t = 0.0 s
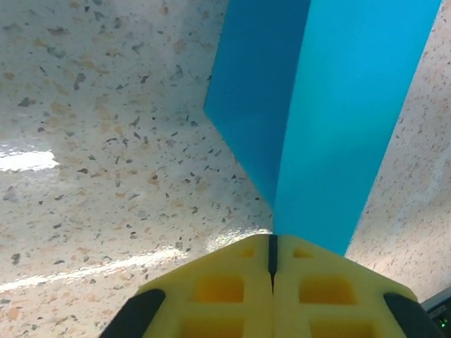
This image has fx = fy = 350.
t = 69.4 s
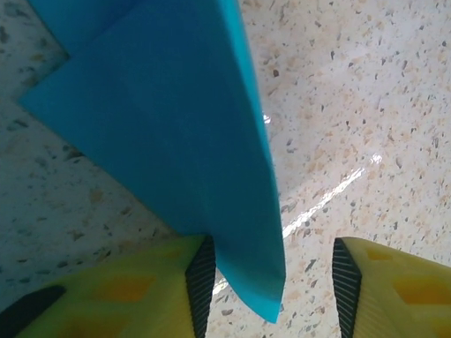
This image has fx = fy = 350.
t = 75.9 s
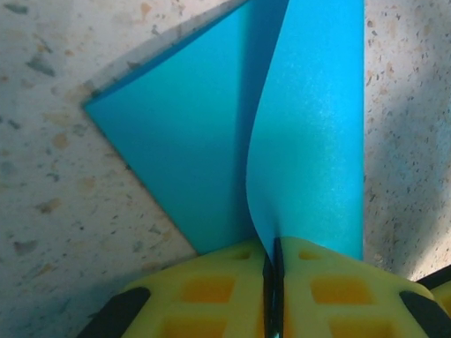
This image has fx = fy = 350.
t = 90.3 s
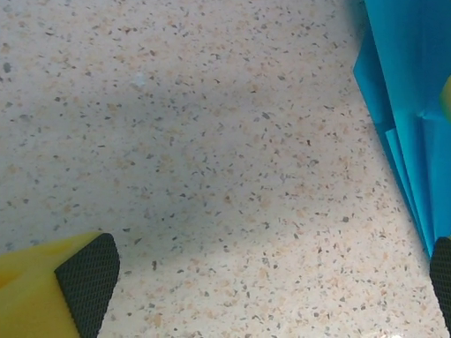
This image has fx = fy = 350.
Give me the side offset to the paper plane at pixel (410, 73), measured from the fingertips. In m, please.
0.089 metres right

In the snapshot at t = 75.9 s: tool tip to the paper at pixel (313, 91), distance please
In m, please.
0.045 metres

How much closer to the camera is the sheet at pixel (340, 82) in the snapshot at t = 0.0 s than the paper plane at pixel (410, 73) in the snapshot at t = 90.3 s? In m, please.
0.128 metres

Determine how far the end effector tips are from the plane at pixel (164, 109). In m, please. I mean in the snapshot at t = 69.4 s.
0.048 metres

